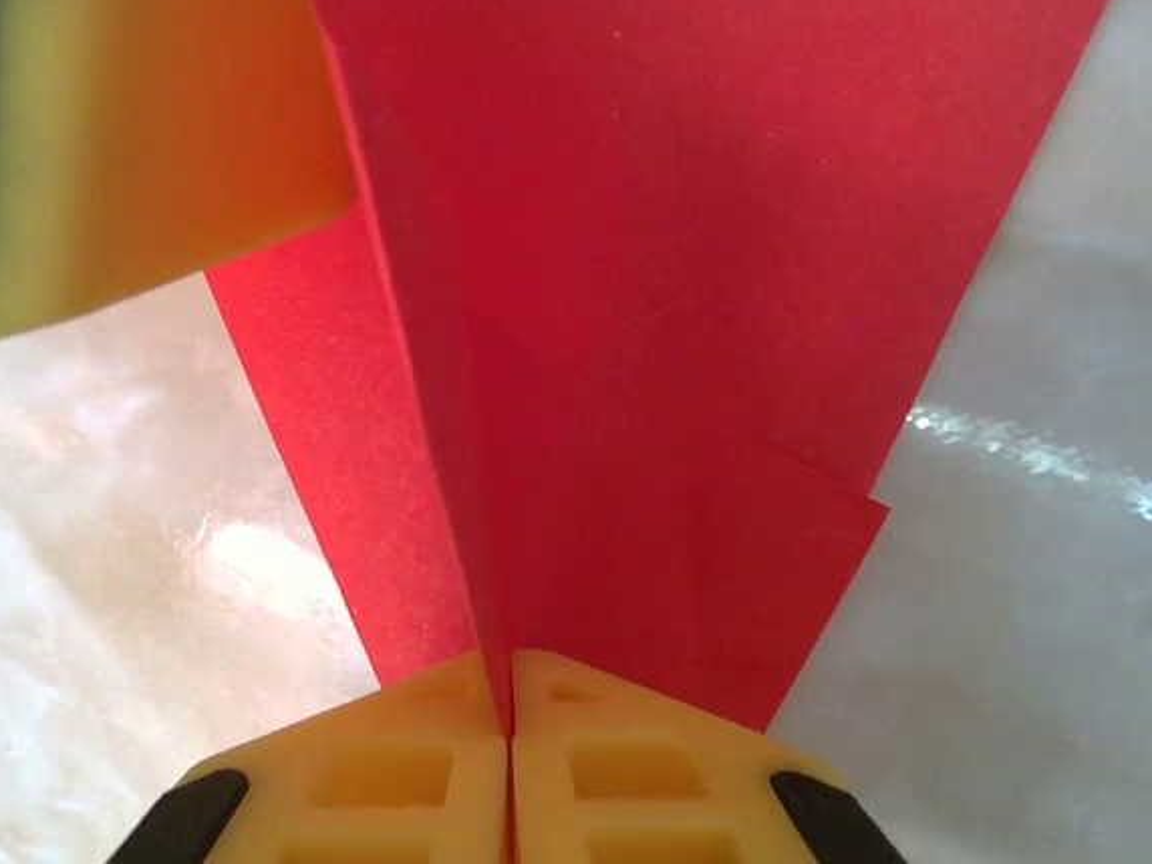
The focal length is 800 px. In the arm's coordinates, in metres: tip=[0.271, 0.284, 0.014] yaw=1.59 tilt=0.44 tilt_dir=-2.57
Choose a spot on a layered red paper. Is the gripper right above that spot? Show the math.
Layered red paper: pixel (695, 150)
Where the gripper would land: (526, 667)
Gap right in the image ≈ 0.019 m
Gap up in the image ≈ 0.062 m
Image right, in the arm's axes = (cos(yaw), sin(yaw)) = (cos(1.59), sin(1.59)) = (-0.019, 1.000)
Image up, in the arm's axes = (-sin(yaw), cos(yaw)) = (-1.000, -0.019)
Move = gap right × image right + gap up × image up = 0.019 × (-0.019, 1.000) + 0.062 × (-1.000, -0.019) = (-0.062, 0.018) m
Target = tip + move = (0.271, 0.284) + (-0.062, 0.018) = (0.209, 0.302) m
Distance to move = √((-0.062)² + 0.018²) = 0.065 m
Lined up (within 0.02 m)? 0.065 ≥ 0.02, so no
